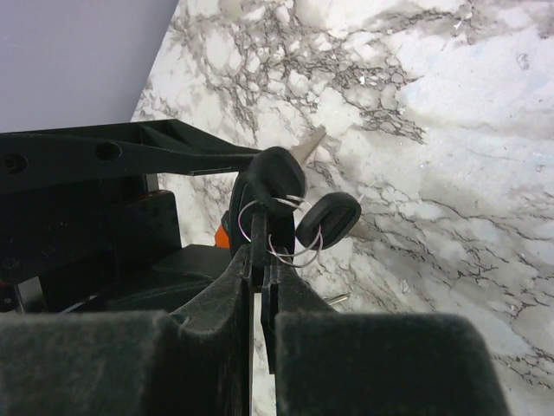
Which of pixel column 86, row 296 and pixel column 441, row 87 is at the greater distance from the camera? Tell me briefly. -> Looks like pixel column 441, row 87.
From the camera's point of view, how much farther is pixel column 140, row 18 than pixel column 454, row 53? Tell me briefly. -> Something like 0.356 metres.
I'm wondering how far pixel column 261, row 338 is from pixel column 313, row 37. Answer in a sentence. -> They're about 0.390 metres apart.
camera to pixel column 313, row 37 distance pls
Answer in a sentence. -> Pixel column 313, row 37 sits about 0.371 metres away.
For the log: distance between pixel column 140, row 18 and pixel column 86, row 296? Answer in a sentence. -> My estimate is 0.620 metres.
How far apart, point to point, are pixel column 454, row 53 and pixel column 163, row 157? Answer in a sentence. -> I'd say 0.244 metres.
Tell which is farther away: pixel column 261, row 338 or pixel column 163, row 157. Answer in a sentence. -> That would be pixel column 163, row 157.
